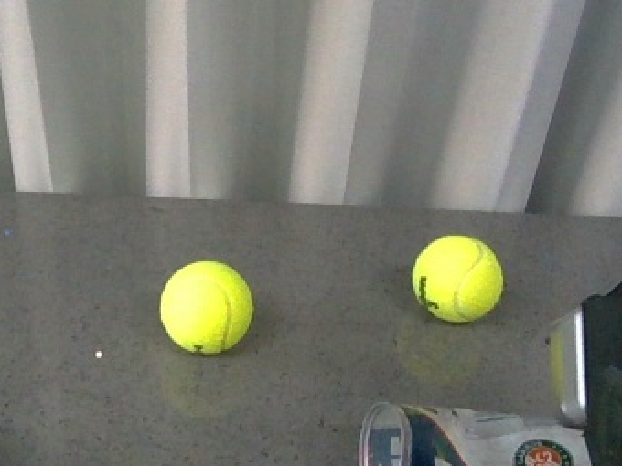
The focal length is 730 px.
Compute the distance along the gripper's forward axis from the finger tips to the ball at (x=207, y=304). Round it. 0.34 metres or so.
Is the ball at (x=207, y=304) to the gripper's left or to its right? Left for the ball at (x=207, y=304).
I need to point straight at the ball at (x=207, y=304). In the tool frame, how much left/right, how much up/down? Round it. It's 0.01 metres to the left and 0.22 metres down.
